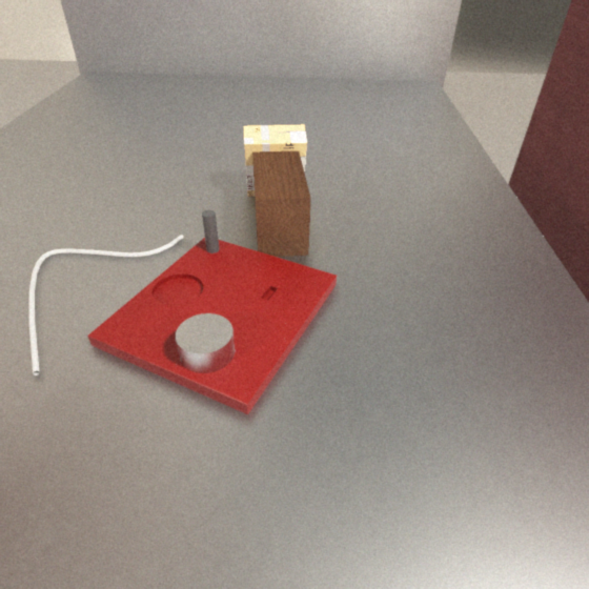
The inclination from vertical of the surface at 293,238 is 0 deg.
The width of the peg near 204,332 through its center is 38 mm.
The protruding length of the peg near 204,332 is 19 mm.
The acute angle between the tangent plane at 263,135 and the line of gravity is 74 deg.
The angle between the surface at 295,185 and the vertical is 90 deg.
